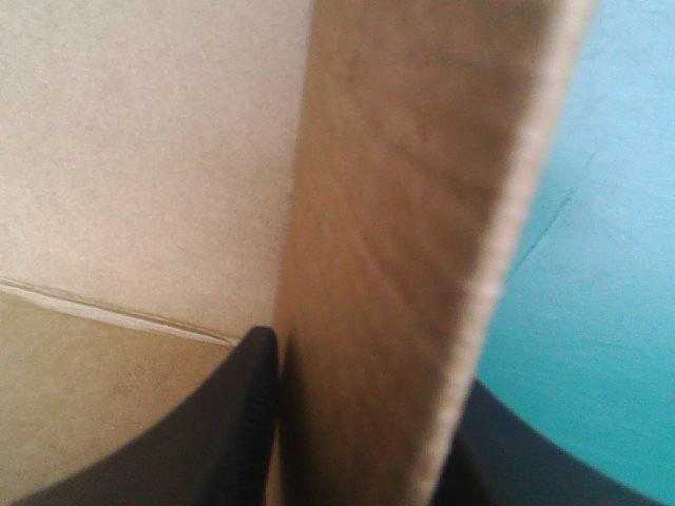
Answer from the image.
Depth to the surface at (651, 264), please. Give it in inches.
Depth: 5.7 in.
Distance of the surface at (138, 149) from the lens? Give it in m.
I'd estimate 0.152 m.
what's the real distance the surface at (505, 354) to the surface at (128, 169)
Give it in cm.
The distance is about 12.6 cm.
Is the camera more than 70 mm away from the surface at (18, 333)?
Yes
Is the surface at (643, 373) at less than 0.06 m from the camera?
No
